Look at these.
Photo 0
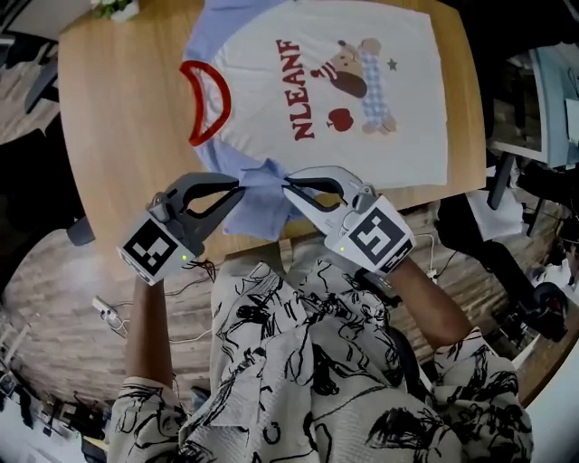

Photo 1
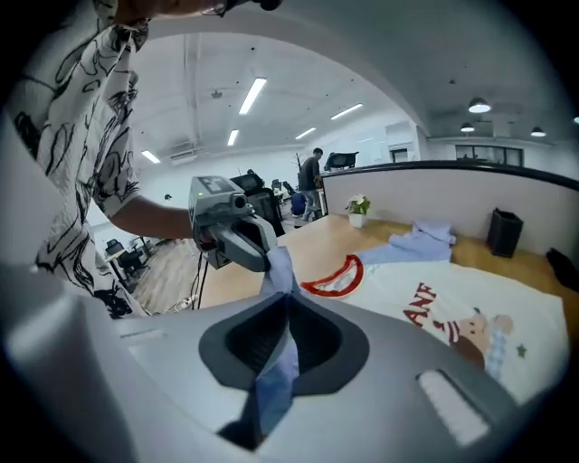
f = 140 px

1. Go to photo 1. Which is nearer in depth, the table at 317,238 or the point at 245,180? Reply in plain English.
It's the table at 317,238.
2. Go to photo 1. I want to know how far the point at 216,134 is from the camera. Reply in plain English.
Somewhere near 420cm.
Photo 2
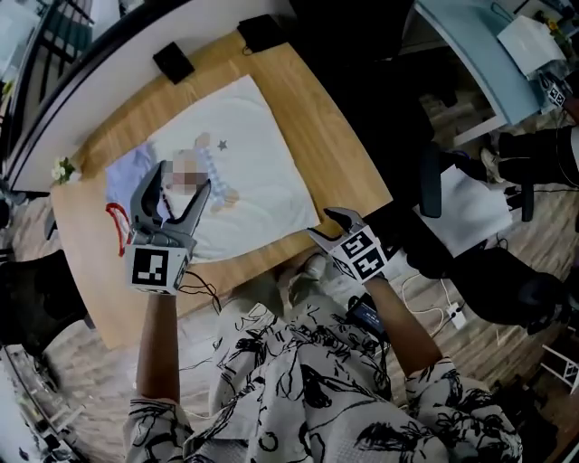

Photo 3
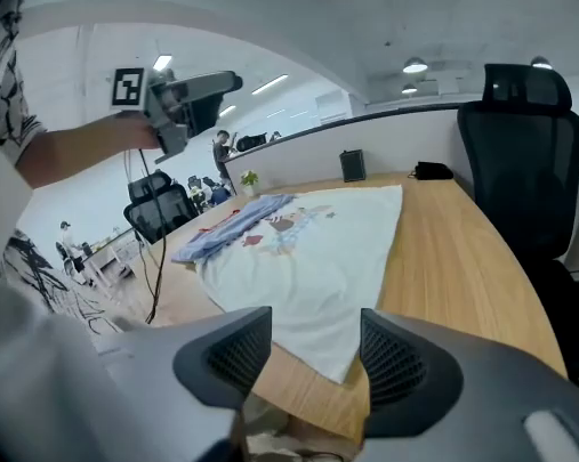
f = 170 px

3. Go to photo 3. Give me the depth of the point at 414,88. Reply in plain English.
The camera is 371cm from the point at 414,88.
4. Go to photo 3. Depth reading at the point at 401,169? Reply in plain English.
It's roughly 61cm from the lens.
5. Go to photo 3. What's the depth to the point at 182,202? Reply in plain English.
134cm.
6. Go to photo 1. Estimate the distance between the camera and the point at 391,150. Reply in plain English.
About 365cm from the camera.
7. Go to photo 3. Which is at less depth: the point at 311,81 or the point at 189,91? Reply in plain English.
The closer one is the point at 189,91.
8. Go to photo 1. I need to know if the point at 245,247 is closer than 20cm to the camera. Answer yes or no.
Yes
